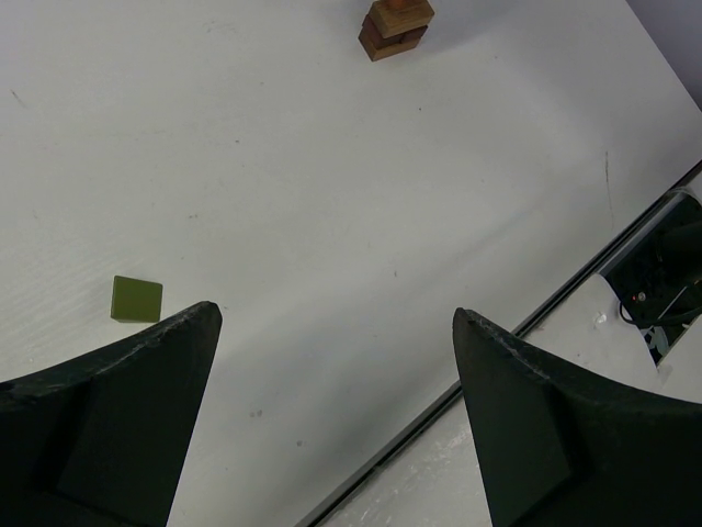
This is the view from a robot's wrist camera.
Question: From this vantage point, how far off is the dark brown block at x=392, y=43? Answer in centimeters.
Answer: about 42 cm

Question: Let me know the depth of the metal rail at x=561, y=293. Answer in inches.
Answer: about 18 in

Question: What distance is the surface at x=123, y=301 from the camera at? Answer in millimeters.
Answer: about 292 mm

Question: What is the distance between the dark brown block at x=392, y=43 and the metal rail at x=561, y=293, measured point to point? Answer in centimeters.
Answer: about 31 cm

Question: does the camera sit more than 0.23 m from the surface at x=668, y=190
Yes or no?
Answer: yes

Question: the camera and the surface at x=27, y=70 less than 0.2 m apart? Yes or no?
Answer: no

